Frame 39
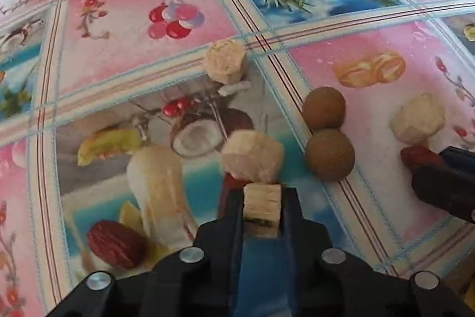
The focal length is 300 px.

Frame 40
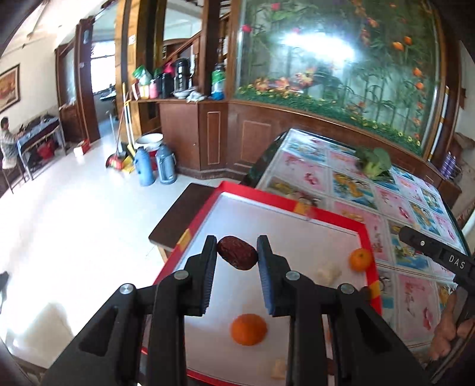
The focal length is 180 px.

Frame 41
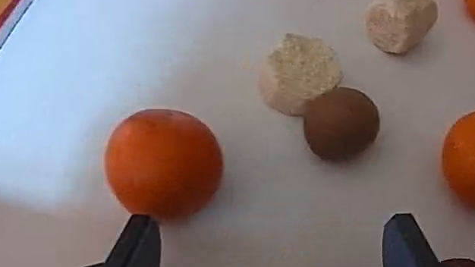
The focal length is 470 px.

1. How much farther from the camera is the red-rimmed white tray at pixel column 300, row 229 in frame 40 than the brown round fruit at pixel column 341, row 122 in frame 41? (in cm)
12.0 centimeters
